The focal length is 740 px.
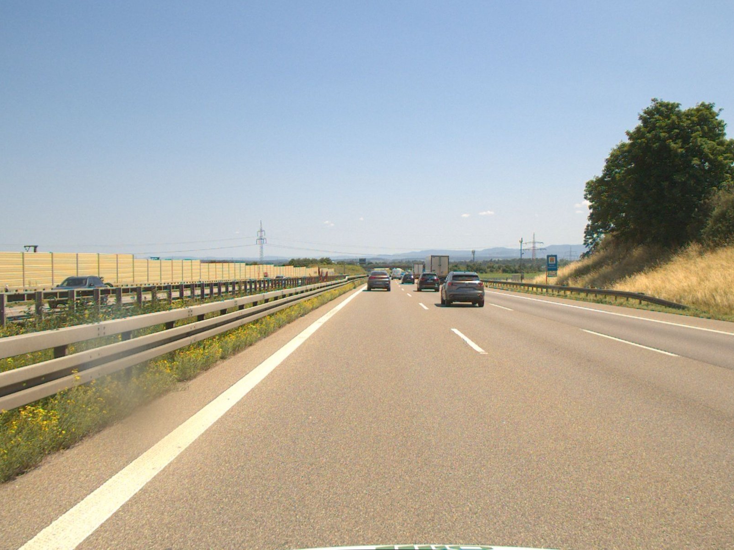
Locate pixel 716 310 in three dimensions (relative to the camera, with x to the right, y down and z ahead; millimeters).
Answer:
(13464, 1301, 28080)

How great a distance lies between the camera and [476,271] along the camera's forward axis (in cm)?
3356

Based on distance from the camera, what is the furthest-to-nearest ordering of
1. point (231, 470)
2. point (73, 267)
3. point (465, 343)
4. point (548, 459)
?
1. point (73, 267)
2. point (465, 343)
3. point (548, 459)
4. point (231, 470)

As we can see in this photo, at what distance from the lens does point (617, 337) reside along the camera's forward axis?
17813mm

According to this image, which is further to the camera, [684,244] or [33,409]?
[684,244]

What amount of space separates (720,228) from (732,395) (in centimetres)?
4303

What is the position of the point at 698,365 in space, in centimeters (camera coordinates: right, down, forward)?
(561, 146, 1234)

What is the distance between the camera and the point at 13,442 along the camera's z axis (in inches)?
220

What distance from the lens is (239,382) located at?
1025cm

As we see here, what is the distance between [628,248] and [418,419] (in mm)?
62964

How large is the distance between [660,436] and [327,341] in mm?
10018

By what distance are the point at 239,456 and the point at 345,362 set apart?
21.3 ft

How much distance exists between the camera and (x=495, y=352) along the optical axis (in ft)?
47.1

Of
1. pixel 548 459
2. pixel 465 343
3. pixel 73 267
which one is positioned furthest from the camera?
pixel 73 267

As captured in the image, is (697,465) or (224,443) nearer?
(697,465)

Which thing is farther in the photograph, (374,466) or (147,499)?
(374,466)

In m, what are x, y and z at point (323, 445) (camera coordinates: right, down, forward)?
(-0.38, 1.44, 6.56)

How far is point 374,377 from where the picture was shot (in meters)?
10.8

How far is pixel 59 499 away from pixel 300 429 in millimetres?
2742

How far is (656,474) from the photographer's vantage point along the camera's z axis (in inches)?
222

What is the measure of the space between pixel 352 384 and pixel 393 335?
781cm

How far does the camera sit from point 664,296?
34.6m

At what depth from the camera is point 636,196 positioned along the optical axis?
56804 mm
